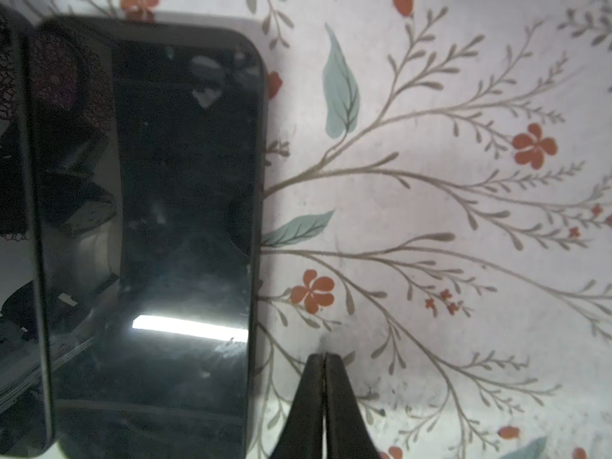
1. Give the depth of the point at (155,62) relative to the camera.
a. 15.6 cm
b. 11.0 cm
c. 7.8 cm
c
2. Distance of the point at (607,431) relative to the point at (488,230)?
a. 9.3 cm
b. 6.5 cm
a
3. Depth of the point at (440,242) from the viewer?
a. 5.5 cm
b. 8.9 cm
b
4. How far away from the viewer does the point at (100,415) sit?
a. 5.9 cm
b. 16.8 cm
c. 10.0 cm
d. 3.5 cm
c
